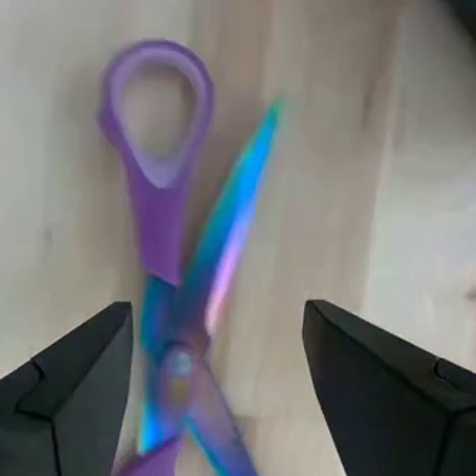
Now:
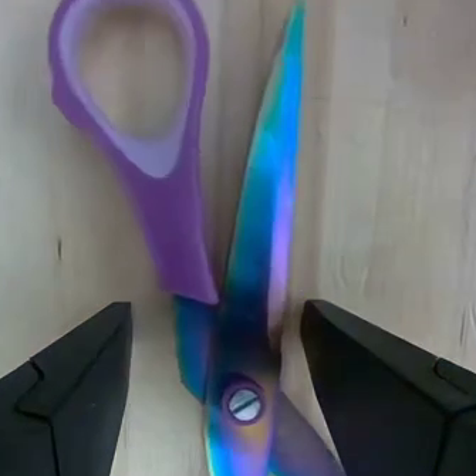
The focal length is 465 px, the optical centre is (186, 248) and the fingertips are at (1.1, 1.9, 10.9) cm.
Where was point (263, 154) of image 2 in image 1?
[235, 187]
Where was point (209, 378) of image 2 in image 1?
[157, 342]
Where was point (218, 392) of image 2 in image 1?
[161, 354]
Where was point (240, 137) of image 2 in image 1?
[211, 175]
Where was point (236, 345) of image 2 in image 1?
[181, 320]
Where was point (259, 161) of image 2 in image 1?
[231, 191]
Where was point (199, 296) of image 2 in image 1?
[168, 278]
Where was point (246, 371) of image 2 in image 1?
[186, 339]
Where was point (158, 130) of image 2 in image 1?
[165, 156]
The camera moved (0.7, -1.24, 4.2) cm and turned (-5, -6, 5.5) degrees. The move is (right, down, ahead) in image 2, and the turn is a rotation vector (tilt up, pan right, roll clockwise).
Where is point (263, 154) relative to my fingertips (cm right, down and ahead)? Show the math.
In image 1: (235, 187)
Lens distortion: too large to triangulate
Estimated depth ≈ 9.8 cm
Right of the camera = (x − centre x) × depth / focal length = (263 − 186) × 9.8 / 465 = 1.6 cm
Down from the camera = (y − centre y) × depth / focal length = (154 − 248) × 9.8 / 465 = -2.0 cm
Offset = (right, down, depth) − fingertips = (1.6, -2.0, 9.8) − (1.1, 1.9, 10.9) = (0.5, -3.9, -1.1) cm
Between the fingers? no
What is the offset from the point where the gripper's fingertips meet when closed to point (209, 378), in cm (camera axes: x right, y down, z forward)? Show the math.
In image 1: (157, 342)
Lens distortion: small
Without the rotation = (157, 342) rotated by (5, 6, -5.5) degrees = (213, 300)
Shift in y = 300 − 378 = -78 px
Pixels from centre = 300 − 248 = 52 px
Depth = (focal length × move down − pixels from centre × move ahead) / shift = (465 × (-1.24) − 52 × 4.2) / (-78) = (-576.6 − 218.4) / (-78) = -795 / (-78) = 10.2 cm
Right of the camera = (x − centre x) × depth / focal length = (209 − 186) × 10.2 / 465 = 0.5 cm
Down from the camera = (y − centre y) × depth / focal length = (378 − 248) × 10.2 / 465 = 2.9 cm
Offset = (right, down, depth) − fingertips = (0.5, 2.9, 10.2) − (1.1, 1.9, 10.9) = (-0.6, 1.0, -0.7) cm
Between the fingers? yes
